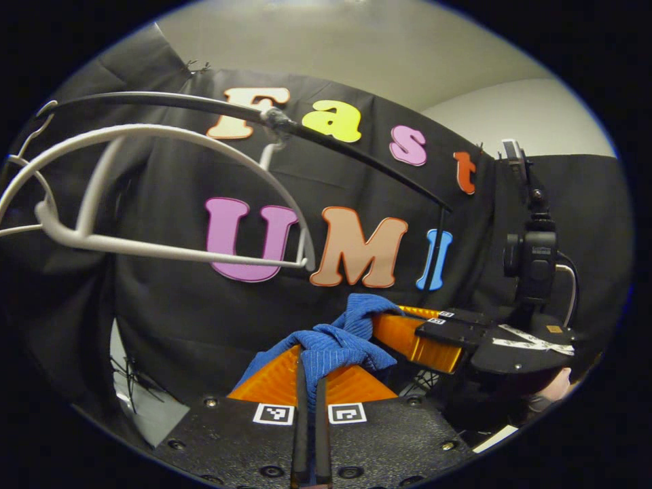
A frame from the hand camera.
Is distance camera to the point at (140, 322) smaller than 40in? Yep.
Give the depth of the point at (318, 97) relative to the camera. Report lengths in inches. 27.0in.
Give the depth of the point at (269, 226) relative to the camera. Report lengths in inches. 25.5in.
How far off is the point at (157, 331) from whoever took this picture? Report lengths in inches. 22.0in.
need distance the point at (269, 226) to the point at (212, 162)
Report lengths in inches. 12.9in.
Judging by depth only, is the point at (462, 272) nearer to the viewer than the point at (212, 162)? Nope.
I need the actual distance from the point at (370, 208) to the point at (462, 272), not the on-screen one. Report lengths in inches. 20.7in.
